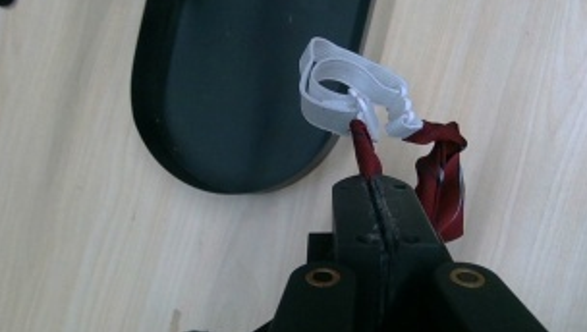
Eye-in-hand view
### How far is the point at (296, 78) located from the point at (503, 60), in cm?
14.2 centimetres

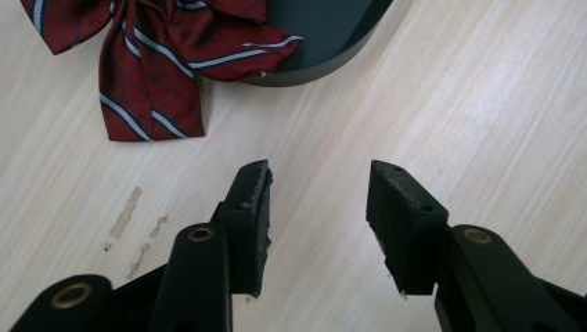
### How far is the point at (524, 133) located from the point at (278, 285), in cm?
18.9 centimetres

